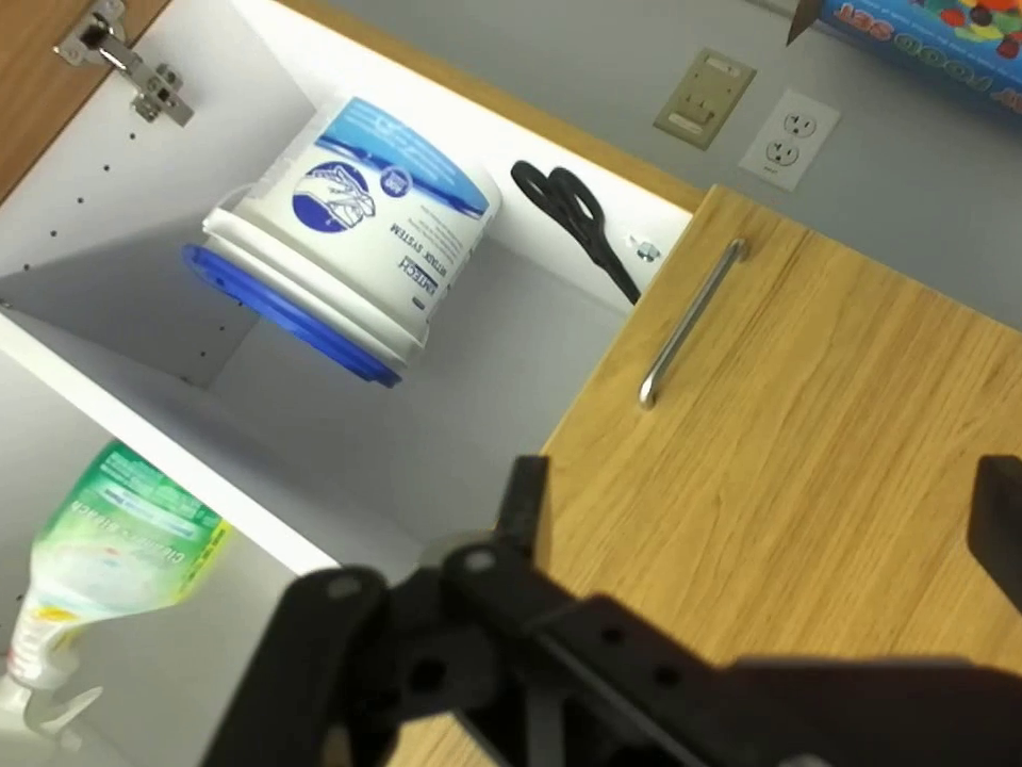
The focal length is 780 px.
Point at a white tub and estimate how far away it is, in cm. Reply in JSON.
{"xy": [365, 224], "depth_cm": 58.5}
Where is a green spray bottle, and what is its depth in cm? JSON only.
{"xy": [127, 533], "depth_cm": 57.3}
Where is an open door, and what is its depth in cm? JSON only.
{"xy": [4, 95], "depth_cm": 51.7}
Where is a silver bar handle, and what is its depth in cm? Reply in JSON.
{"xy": [688, 322], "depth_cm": 40.8}
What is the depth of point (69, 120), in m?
0.566
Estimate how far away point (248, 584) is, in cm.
77.6
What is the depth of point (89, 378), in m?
0.537
